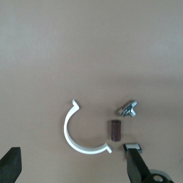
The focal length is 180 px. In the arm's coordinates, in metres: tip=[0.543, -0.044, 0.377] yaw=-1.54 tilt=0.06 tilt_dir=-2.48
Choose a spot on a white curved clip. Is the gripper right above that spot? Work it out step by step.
White curved clip: at (67, 130)
Where the gripper would land: (77, 93)
Error right in the image ≈ -0.033 m
Error up in the image ≈ -0.118 m
Image right, in the arm's axes = (cos(yaw), sin(yaw)) = (cos(-1.54), sin(-1.54)) = (0.031, -1.000)
Image up, in the arm's axes = (-sin(yaw), cos(yaw)) = (1.000, 0.031)
Move = error right × image right + error up × image up = -0.033 × (0.031, -1.000) + (-0.118) × (1.000, 0.031) = (-0.119, 0.029) m
New position = tip + move = (0.543, -0.044) + (-0.119, 0.029) = (0.424, -0.015) m
Length of the move = √((-0.119)² + 0.029²) = 0.122 m
Lined up (within 0.02 m)? 0.122 ≥ 0.02, so no
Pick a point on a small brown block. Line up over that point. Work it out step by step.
Small brown block: at (116, 131)
Where the gripper would land: (77, 93)
Error right in the image ≈ 0.115 m
Error up in the image ≈ -0.116 m
Image right, in the arm's axes = (cos(yaw), sin(yaw)) = (cos(-1.54), sin(-1.54)) = (0.031, -1.000)
Image up, in the arm's axes = (-sin(yaw), cos(yaw)) = (1.000, 0.031)
Move = error right × image right + error up × image up = 0.115 × (0.031, -1.000) + (-0.116) × (1.000, 0.031) = (-0.112, -0.119) m
New position = tip + move = (0.543, -0.044) + (-0.112, -0.119) = (0.431, -0.163) m
Length of the move = √((-0.112)² + (-0.119)²) = 0.163 m
Lined up to begin with (within 0.02 m)? 0.163 ≥ 0.02, so no
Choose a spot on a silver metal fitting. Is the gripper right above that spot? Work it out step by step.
Silver metal fitting: at (129, 108)
Where the gripper would land: (77, 93)
Error right in the image ≈ 0.156 m
Error up in the image ≈ -0.048 m
Image right, in the arm's axes = (cos(yaw), sin(yaw)) = (cos(-1.54), sin(-1.54)) = (0.031, -1.000)
Image up, in the arm's axes = (-sin(yaw), cos(yaw)) = (1.000, 0.031)
Move = error right × image right + error up × image up = 0.156 × (0.031, -1.000) + (-0.048) × (1.000, 0.031) = (-0.043, -0.157) m
New position = tip + move = (0.543, -0.044) + (-0.043, -0.157) = (0.500, -0.201) m
Length of the move = √((-0.043)² + (-0.157)²) = 0.163 m
Lined up (within 0.02 m)? 0.163 ≥ 0.02, so no
